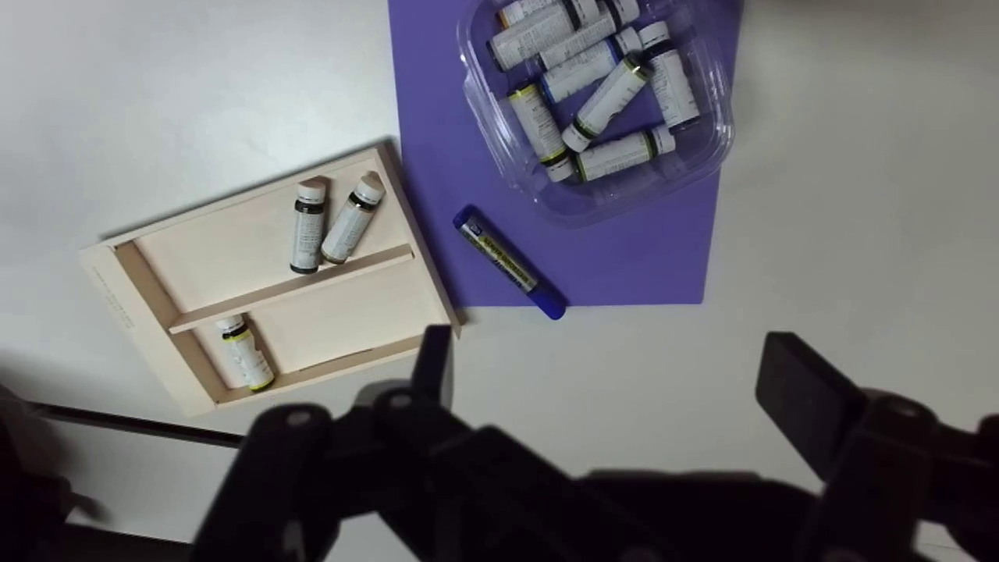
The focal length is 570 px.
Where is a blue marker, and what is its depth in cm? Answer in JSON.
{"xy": [512, 263], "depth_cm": 48.6}
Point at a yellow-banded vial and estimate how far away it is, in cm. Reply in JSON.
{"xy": [247, 357], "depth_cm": 52.7}
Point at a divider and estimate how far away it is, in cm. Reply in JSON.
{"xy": [293, 290], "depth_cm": 49.8}
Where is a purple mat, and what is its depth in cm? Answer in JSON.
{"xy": [648, 266], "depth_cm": 50.3}
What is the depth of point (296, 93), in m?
0.452
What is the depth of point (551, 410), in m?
0.571
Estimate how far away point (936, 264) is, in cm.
49.8
